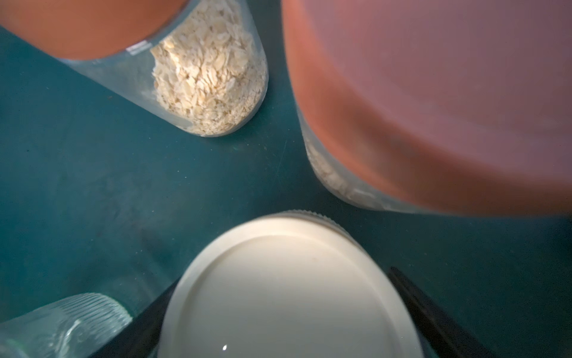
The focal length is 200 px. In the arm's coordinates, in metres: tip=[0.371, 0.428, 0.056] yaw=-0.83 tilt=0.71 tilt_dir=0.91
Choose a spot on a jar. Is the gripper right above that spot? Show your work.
Jar: pixel (191, 72)
Where the gripper would land: (295, 265)
Gap right in the picture ≈ -0.039 m
Gap up in the picture ≈ 0.086 m
Picture right, in the arm's axes = (cos(yaw), sin(yaw)) = (cos(-0.83), sin(-0.83)) = (0.675, -0.738)
Picture up, in the arm's axes = (-sin(yaw), cos(yaw)) = (0.738, 0.675)
Move = gap right * picture right + gap up * picture up = -0.039 * (0.675, -0.738) + 0.086 * (0.738, 0.675) = (0.037, 0.087) m
New position = tip + move = (0.371, 0.428) + (0.037, 0.087) = (0.408, 0.515) m
Length of the move = sqrt(0.037^2 + 0.087^2) = 0.095 m
Lined up (within 0.02 m)? 0.095 >= 0.02, so no
